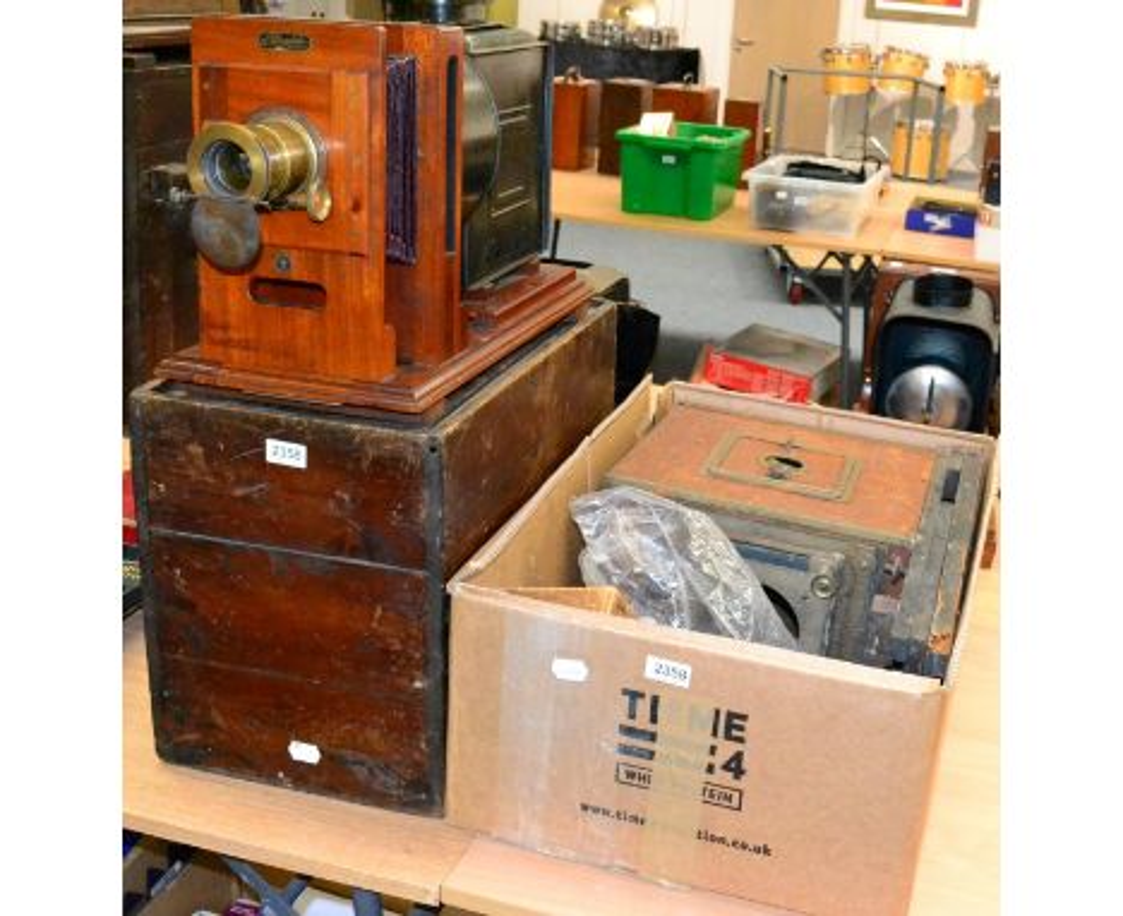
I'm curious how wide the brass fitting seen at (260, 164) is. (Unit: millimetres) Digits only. 83
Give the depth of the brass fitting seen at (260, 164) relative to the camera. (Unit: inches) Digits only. 74.6
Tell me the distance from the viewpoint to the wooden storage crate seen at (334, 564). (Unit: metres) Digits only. 2.049
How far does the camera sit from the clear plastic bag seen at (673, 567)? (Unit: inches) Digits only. 87.3
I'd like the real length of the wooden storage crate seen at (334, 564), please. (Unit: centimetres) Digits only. 62.2
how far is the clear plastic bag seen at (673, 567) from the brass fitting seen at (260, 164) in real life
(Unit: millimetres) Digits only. 636
